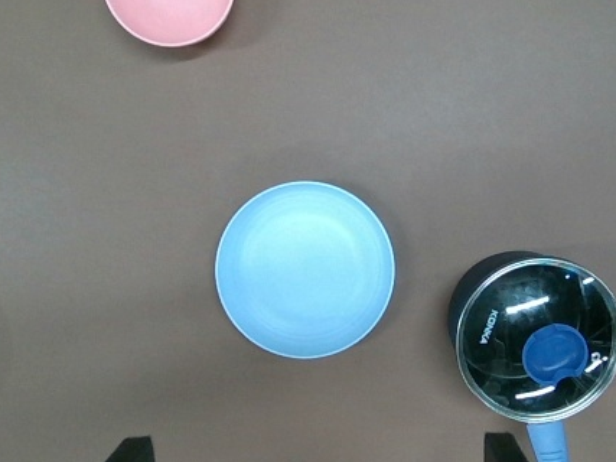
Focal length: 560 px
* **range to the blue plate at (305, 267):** 0.63 meters
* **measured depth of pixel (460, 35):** 0.61 meters
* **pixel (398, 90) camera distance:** 0.62 meters
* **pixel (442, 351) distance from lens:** 0.64 meters
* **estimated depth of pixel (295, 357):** 0.64 meters
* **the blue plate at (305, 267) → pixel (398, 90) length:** 0.23 meters
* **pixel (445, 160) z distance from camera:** 0.62 meters
